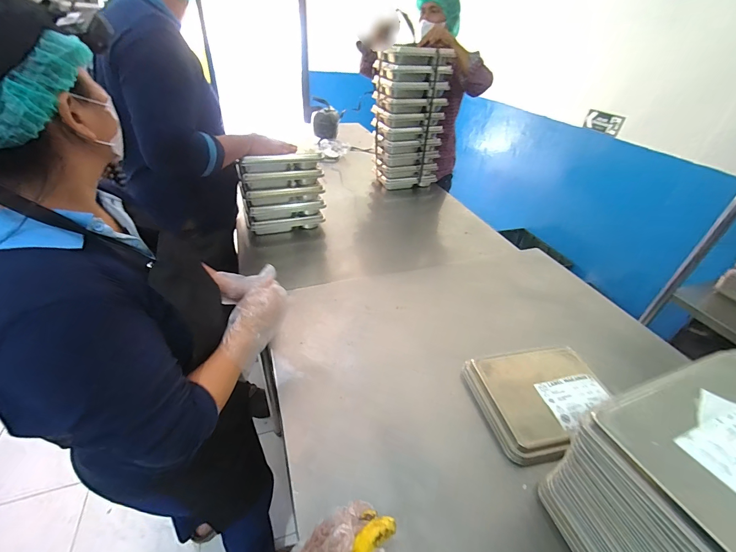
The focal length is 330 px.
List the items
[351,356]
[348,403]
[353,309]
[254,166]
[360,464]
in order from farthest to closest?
[254,166] → [353,309] → [351,356] → [348,403] → [360,464]

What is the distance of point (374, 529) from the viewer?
0.445 meters

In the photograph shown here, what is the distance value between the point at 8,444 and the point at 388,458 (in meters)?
1.661

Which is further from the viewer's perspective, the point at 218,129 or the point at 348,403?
the point at 218,129

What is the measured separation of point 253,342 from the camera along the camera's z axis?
2.029 ft

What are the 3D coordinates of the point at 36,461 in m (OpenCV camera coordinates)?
(-1.304, 0.729, 1.290)

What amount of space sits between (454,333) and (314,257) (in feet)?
2.341

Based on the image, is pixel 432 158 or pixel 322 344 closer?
pixel 322 344

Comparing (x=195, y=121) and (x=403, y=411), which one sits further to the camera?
(x=195, y=121)

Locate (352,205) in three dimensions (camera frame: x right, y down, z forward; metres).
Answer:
(-0.105, -0.493, 2.285)

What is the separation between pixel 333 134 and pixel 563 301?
192.7 cm

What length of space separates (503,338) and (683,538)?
53.6 cm

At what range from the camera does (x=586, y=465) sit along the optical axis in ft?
1.462

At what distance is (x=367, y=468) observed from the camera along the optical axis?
0.597 metres

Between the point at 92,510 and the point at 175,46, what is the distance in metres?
1.582

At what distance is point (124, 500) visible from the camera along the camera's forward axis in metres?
0.629

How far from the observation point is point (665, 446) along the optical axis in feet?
1.257

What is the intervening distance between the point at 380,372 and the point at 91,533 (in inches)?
50.18

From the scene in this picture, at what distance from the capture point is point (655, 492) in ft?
1.175

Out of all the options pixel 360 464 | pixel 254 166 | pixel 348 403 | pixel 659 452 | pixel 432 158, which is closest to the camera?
pixel 659 452

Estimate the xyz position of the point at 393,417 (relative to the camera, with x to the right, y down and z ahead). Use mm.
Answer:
(53, 291, 674)

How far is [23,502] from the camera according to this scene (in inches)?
47.16

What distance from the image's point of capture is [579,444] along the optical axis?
0.448 m
